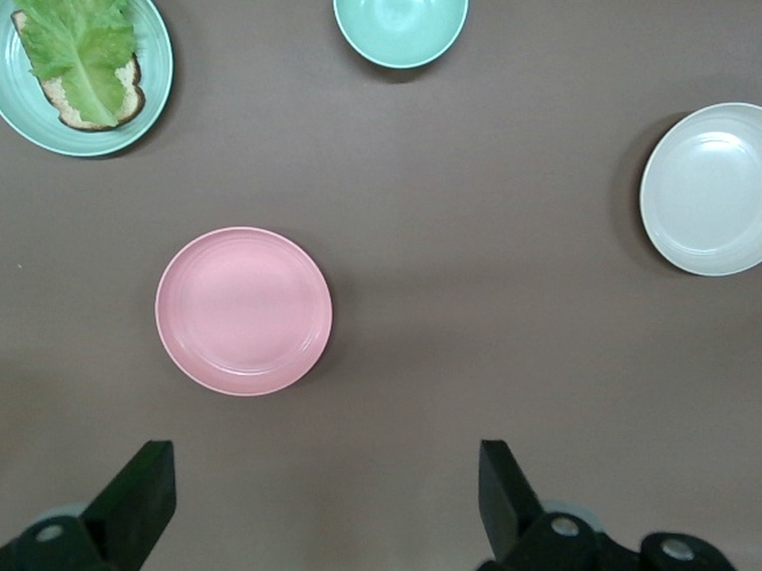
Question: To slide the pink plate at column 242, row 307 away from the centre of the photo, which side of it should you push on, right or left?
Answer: Right

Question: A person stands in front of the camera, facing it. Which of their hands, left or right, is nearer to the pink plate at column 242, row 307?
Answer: Right

